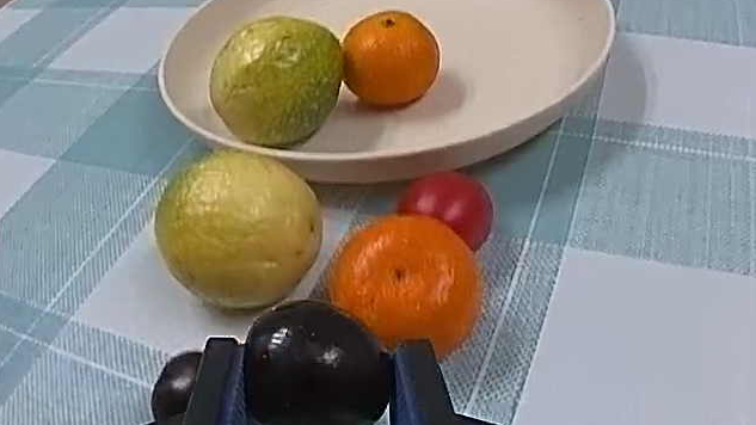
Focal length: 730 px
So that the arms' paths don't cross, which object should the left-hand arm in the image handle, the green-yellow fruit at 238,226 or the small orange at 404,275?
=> the green-yellow fruit
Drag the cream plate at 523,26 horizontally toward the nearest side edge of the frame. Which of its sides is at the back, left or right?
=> left
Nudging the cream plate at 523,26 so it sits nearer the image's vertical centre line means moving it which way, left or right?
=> left
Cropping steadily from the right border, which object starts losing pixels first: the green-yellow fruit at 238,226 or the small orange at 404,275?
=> the small orange
